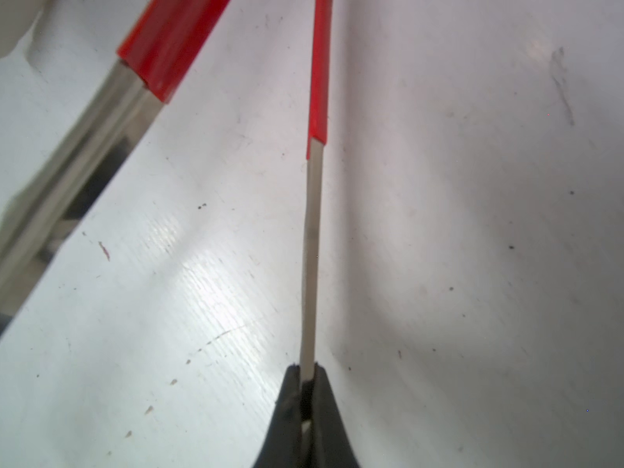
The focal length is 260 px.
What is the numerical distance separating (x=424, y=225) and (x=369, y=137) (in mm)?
46

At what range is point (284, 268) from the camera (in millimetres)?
126

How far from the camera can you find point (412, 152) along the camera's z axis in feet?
0.411

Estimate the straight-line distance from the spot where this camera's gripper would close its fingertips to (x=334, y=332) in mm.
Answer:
34

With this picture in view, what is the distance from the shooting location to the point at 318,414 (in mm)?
71

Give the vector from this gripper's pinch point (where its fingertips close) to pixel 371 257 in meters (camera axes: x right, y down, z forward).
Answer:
(0.030, -0.040, 0.030)

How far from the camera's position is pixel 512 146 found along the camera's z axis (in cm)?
12.5

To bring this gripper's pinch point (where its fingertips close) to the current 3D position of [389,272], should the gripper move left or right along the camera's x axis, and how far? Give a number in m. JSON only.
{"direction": "right", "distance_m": 0.039}

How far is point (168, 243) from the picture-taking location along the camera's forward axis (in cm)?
12.7

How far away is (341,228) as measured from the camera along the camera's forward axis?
0.126 metres

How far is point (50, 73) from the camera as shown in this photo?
12.8cm

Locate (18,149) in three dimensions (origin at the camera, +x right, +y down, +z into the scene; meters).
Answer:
(-0.150, -0.040, 0.129)

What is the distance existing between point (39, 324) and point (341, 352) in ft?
0.504

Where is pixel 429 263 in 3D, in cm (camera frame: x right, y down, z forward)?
(5.5, 1.3, 12.5)

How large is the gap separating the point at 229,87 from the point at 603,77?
6.84 inches

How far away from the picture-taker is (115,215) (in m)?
0.128

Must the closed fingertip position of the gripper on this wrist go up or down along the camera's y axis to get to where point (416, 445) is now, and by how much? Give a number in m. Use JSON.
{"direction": "down", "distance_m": 0.043}

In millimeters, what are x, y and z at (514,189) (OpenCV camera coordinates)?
(94, -19, 125)

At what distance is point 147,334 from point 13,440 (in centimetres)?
8.8

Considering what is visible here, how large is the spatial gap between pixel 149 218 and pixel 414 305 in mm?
135

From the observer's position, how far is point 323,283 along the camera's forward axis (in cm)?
12.6

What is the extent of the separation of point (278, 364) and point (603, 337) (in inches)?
5.93
